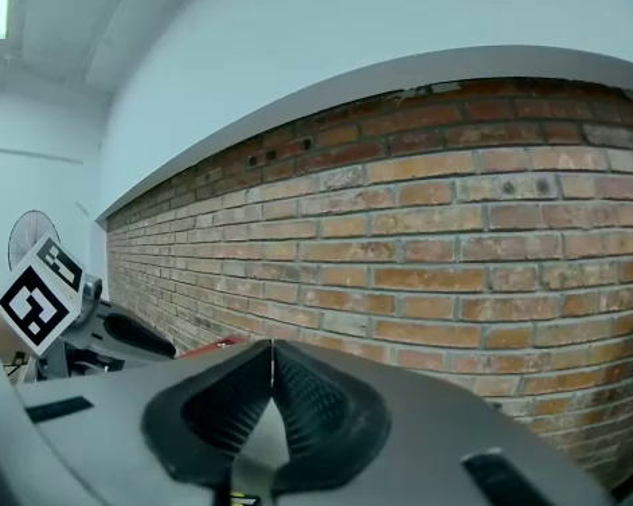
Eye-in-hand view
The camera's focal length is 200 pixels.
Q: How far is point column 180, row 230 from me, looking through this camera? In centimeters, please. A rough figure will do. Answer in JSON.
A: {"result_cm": 75}
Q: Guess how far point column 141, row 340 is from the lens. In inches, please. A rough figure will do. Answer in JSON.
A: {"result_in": 7}
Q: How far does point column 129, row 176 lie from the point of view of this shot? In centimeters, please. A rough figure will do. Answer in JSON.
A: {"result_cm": 76}
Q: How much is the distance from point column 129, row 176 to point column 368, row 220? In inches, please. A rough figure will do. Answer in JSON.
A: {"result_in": 47}
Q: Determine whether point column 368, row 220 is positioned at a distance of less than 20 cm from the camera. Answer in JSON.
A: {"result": false}
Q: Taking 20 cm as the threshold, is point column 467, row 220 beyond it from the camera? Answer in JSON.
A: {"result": true}
